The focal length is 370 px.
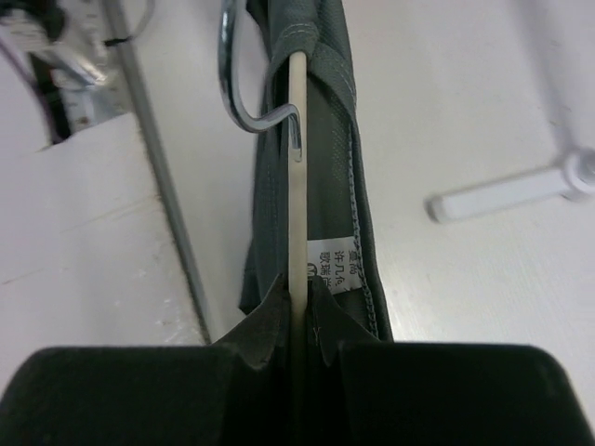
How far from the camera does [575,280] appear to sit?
1.415 ft

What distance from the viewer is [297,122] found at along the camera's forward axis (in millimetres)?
132

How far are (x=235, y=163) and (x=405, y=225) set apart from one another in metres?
0.233

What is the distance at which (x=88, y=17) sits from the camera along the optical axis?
50.9cm

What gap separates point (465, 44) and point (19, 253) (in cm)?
65.7

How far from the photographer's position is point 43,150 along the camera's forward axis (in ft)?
1.651

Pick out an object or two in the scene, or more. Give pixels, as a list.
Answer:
- pale beige hanger [296,187]

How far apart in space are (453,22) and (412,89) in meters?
0.109

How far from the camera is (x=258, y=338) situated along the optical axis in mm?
83

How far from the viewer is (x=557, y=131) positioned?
17.89 inches

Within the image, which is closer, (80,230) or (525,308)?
(525,308)

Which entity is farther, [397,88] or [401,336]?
[397,88]

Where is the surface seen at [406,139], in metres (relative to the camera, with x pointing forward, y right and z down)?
(0.469, 0.134, -0.110)

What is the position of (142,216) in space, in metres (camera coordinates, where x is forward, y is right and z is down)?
(0.477, -0.209, -0.011)

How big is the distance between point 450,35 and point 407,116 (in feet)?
0.415

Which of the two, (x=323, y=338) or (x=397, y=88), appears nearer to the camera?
(x=323, y=338)

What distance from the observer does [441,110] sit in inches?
18.49

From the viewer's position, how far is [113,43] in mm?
510
